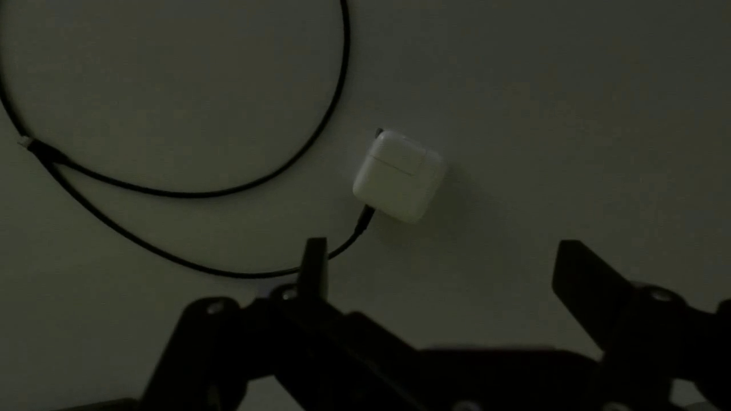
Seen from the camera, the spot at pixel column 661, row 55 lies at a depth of 10 in.
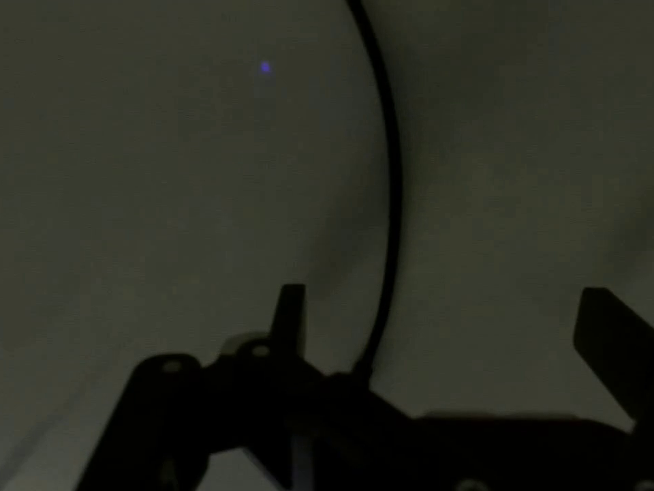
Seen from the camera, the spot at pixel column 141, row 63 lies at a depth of 6 in.
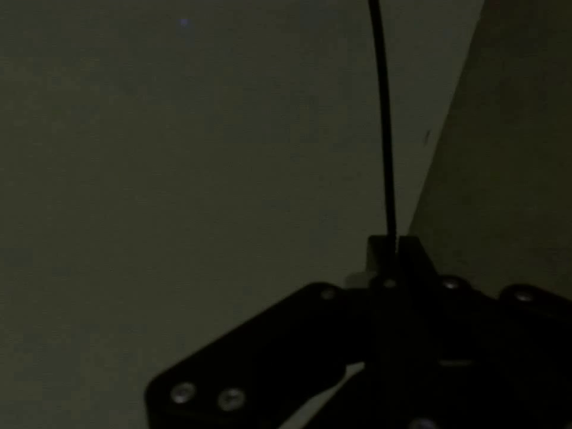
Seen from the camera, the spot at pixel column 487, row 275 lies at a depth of 9 in.
